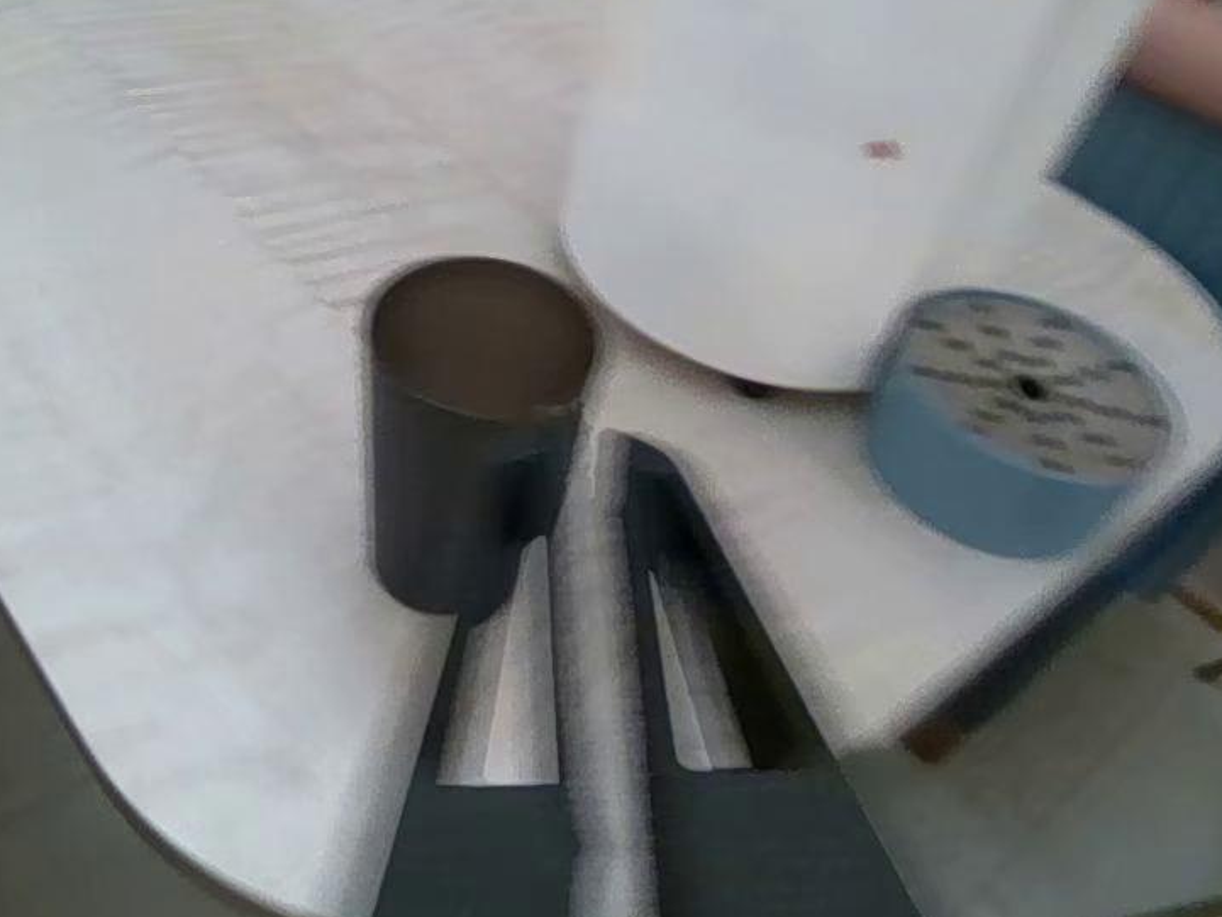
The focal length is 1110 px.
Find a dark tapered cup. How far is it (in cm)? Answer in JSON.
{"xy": [466, 429], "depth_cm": 33.7}
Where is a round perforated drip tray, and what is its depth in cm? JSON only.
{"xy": [1009, 421], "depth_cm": 46.0}
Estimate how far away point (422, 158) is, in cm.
63.4
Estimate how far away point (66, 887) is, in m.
1.029
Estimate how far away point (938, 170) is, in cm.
42.8
